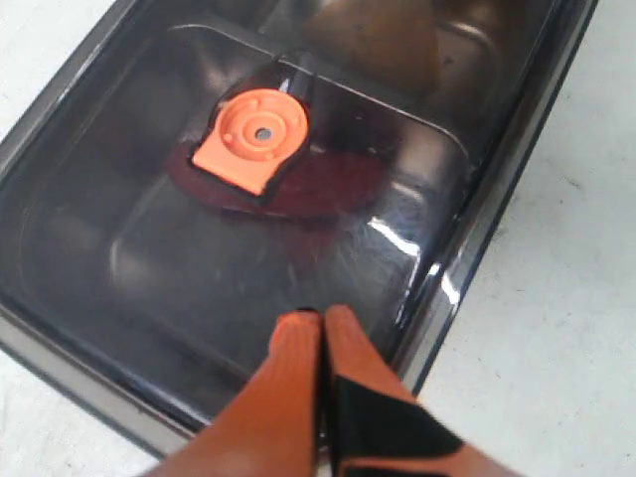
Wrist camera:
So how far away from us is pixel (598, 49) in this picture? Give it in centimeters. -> 23.4 centimeters.
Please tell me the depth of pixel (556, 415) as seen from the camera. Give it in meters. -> It's about 0.187 meters away.
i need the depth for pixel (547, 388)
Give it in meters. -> 0.190 meters, roughly.
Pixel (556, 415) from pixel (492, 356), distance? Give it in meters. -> Around 0.030 meters, point to point.
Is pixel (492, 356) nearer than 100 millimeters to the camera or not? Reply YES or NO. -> NO
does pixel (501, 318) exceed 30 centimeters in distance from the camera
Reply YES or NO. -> NO
